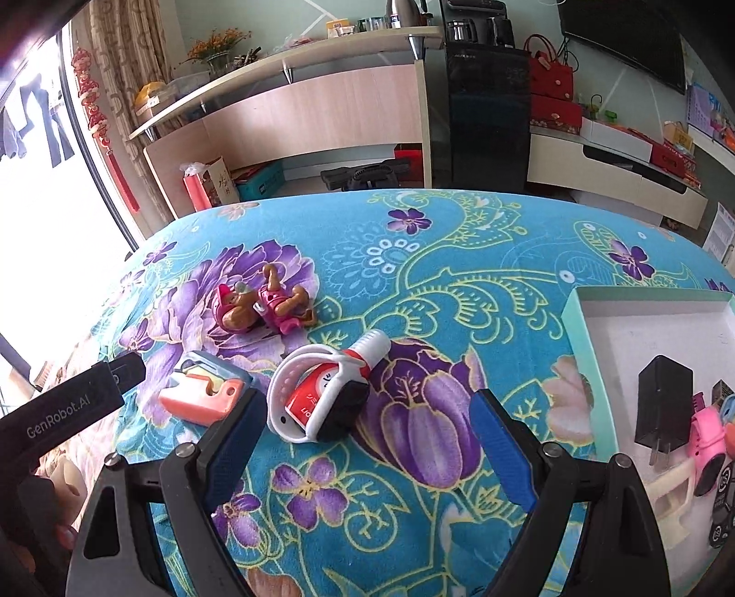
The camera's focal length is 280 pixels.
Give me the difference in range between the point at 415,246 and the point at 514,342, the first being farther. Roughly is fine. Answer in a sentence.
The point at 415,246 is 70 mm farther back.
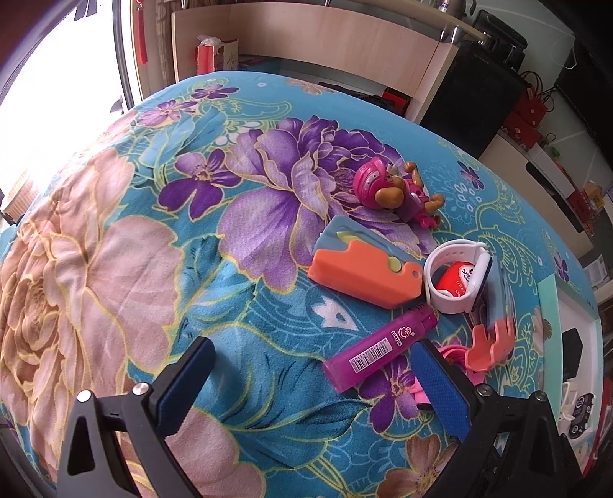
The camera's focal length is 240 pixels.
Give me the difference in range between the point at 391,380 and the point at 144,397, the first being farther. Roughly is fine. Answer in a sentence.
The point at 391,380 is 65 mm farther back.
